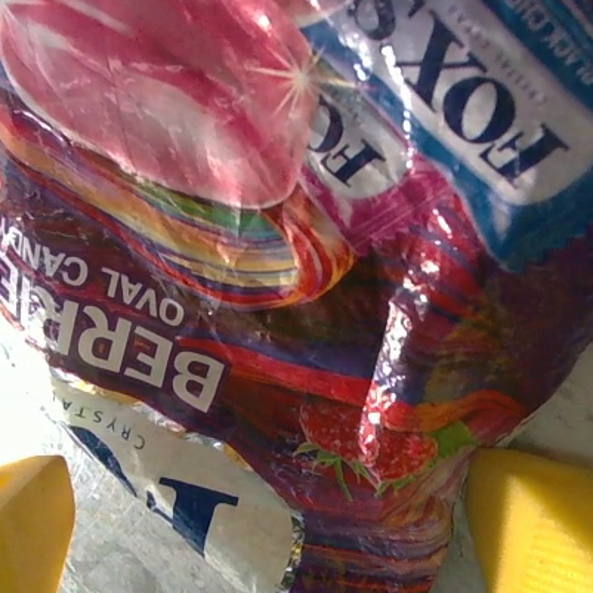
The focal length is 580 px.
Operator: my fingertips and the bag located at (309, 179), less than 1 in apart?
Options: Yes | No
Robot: No
